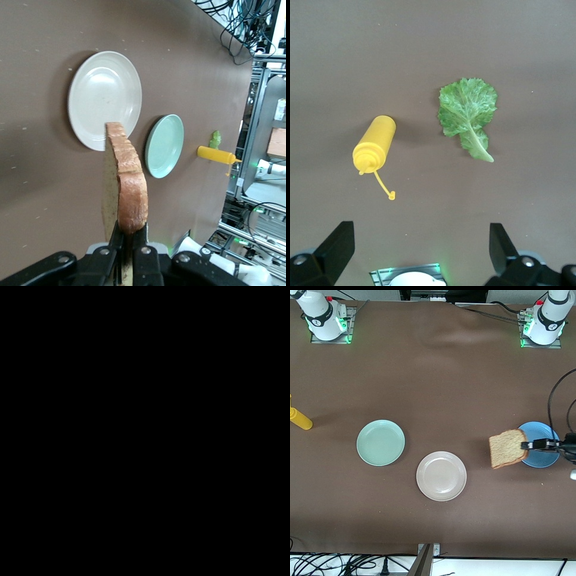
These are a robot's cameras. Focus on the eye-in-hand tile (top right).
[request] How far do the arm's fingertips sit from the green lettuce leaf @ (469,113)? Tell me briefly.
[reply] About 30.2 centimetres straight-line.
